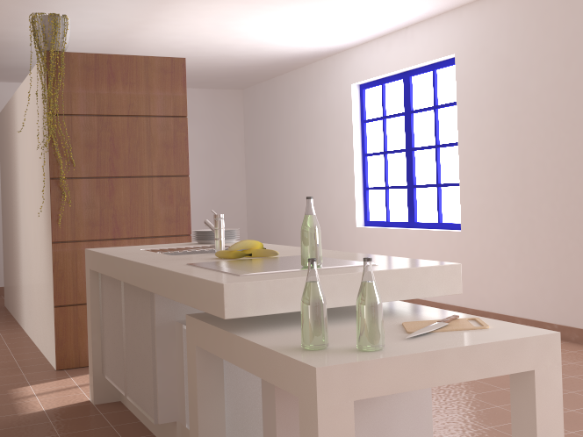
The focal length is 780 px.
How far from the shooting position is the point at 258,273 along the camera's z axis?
2422 millimetres

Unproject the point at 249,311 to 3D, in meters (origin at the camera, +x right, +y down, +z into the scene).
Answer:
(-0.12, 0.26, 2.23)

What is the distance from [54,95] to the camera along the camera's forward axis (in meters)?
4.91

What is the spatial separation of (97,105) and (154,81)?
0.42m

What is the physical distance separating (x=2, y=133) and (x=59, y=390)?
4250 millimetres

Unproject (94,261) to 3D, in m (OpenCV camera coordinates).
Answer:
(-0.98, 0.21, 3.92)

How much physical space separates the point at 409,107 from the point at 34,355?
377 centimetres

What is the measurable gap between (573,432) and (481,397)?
649mm

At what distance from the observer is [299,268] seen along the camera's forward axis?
2530 mm

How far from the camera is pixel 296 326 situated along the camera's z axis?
7.70 ft

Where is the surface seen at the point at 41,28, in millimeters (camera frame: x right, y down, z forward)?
(-1548, -1180, 4847)

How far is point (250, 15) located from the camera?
619cm

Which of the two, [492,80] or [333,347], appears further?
[492,80]

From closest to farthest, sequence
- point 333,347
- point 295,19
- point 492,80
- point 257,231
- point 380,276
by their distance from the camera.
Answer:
point 333,347 → point 380,276 → point 492,80 → point 295,19 → point 257,231

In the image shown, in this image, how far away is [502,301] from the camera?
581cm

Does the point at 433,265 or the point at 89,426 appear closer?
the point at 433,265

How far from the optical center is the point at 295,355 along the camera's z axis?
75.7 inches

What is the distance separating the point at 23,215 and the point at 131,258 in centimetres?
341

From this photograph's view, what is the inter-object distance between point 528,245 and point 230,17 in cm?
293

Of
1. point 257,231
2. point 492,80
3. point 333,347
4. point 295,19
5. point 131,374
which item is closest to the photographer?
point 333,347

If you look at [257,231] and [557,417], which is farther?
[257,231]

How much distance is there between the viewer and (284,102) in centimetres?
923

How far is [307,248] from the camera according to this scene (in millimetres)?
2539
